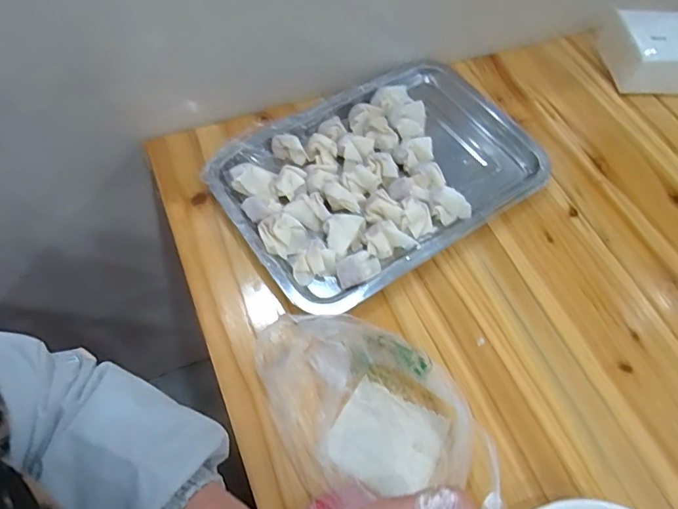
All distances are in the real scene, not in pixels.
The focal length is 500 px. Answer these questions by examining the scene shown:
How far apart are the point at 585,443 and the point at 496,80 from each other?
0.400 m

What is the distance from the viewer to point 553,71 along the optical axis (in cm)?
59.4

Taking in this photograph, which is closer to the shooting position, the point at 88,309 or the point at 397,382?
the point at 397,382

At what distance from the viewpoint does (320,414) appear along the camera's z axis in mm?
376

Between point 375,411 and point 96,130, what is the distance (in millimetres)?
371

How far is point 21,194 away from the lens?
19.98 inches

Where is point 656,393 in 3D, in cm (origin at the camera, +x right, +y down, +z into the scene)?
(26.2, 11.5, 41.0)

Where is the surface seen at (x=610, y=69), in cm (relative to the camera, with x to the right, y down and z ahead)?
(32.7, -22.3, 59.9)

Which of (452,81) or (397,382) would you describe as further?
(452,81)

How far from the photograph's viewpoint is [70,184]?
1.722 ft

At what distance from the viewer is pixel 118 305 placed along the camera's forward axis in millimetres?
736

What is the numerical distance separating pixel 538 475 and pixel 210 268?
31.6 cm

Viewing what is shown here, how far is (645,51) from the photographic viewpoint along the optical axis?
0.559 m

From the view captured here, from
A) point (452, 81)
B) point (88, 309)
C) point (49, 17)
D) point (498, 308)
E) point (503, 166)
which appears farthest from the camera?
point (88, 309)

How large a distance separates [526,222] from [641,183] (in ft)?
0.487

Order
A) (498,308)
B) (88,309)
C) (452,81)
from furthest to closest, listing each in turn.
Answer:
(88,309), (452,81), (498,308)

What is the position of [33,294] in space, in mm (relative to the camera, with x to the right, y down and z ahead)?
(-388, 51, 631)

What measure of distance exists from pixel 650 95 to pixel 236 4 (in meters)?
0.491

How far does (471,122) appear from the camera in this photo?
0.537 m

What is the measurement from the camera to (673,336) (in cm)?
43.8

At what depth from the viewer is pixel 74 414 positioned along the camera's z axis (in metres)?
0.298

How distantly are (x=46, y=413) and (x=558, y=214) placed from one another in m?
0.460

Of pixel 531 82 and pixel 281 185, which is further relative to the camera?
pixel 531 82
